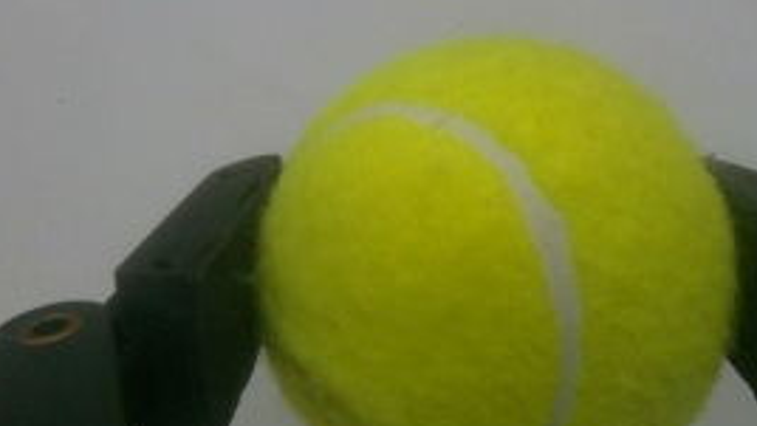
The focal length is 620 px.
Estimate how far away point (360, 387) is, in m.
0.070
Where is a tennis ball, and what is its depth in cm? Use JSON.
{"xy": [498, 286], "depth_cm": 6.6}
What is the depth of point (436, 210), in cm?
6.7
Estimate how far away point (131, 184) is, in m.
0.187
